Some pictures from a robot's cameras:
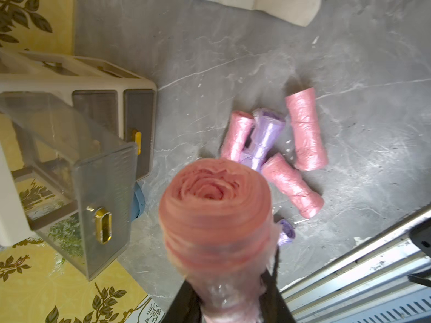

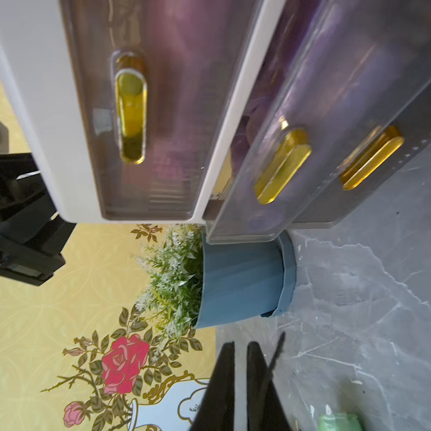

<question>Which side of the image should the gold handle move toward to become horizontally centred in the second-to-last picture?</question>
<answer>right</answer>
